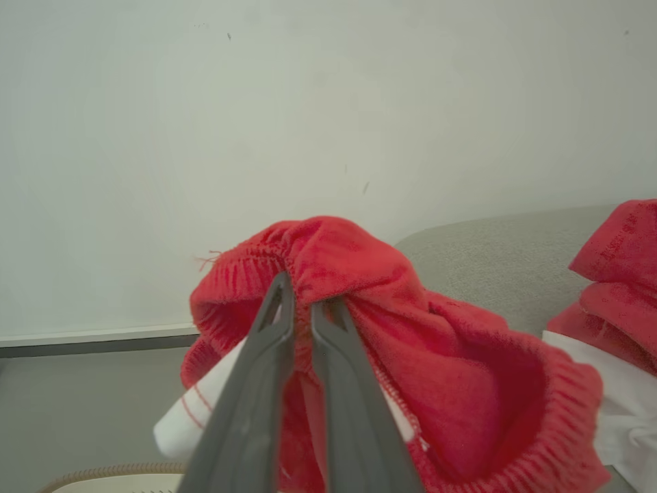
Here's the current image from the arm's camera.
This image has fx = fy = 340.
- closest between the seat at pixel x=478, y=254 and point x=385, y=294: point x=385, y=294
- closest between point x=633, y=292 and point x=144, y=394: point x=633, y=292
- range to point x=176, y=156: 53.0 cm
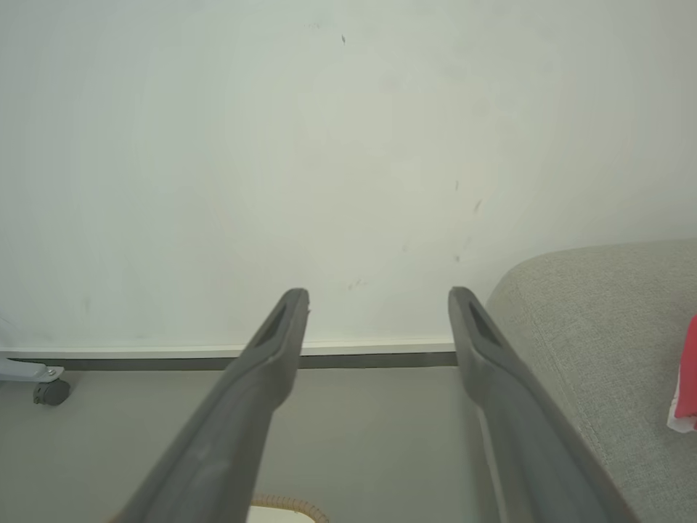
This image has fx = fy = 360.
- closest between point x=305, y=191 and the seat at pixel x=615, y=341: the seat at pixel x=615, y=341
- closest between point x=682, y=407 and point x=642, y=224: point x=682, y=407
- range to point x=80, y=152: 61.4 cm
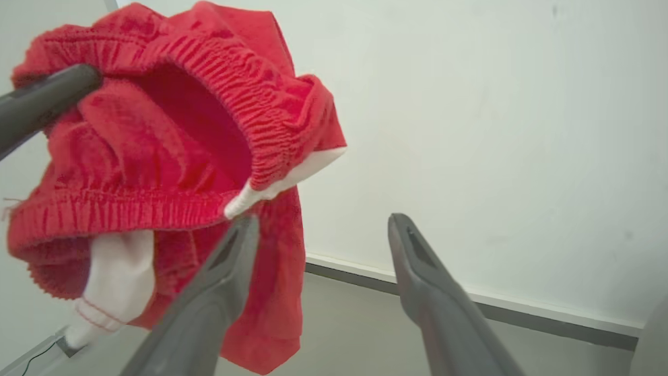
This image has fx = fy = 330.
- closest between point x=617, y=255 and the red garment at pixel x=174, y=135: the red garment at pixel x=174, y=135
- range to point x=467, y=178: 59.1 cm
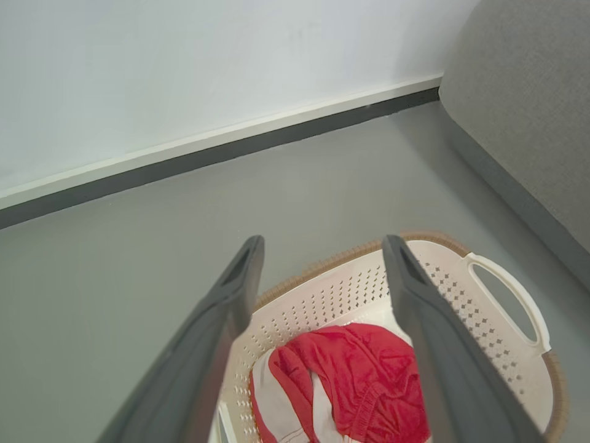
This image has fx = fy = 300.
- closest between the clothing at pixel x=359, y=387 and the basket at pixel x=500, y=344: the basket
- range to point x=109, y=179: 53.6 cm
